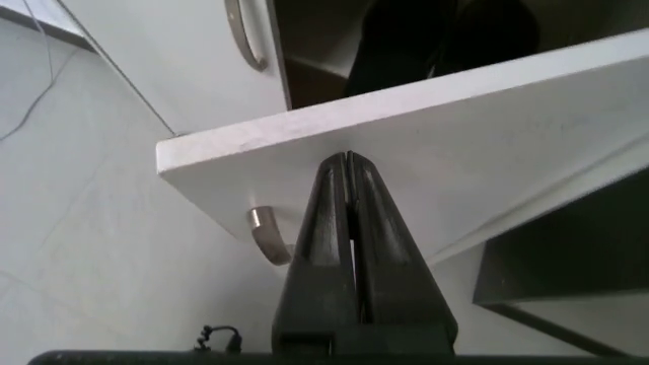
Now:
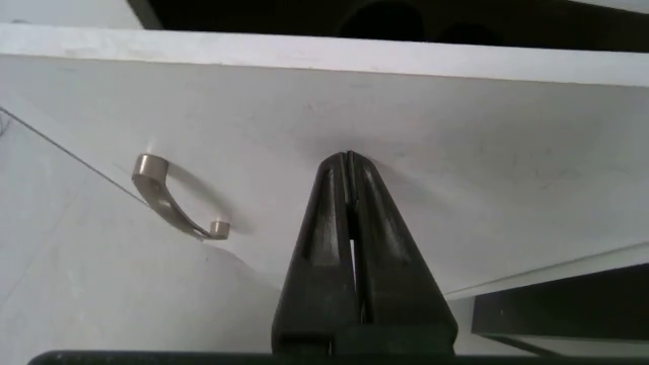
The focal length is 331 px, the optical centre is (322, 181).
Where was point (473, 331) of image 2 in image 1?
[472, 301]
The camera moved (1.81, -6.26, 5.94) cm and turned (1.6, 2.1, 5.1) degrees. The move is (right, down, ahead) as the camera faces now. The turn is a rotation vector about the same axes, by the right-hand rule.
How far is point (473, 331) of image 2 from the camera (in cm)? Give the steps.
Same point in image 1: (472, 301)
Lens distortion: small
With the camera's turn undone = (472, 301) rotated by (-1.6, -2.1, -5.1) degrees = (469, 296)
Shift in y = 296 - 331 = -35 px
Pixels from centre = 296 - 181 = 115 px
Depth = (focal length * move down - pixels from centre * move ahead) / shift = (331 * (-6.26) - 115 * 5.94) / (-35) = (-2072.06 - 683.1) / (-35) = -2755.16 / (-35) = 78.7 cm
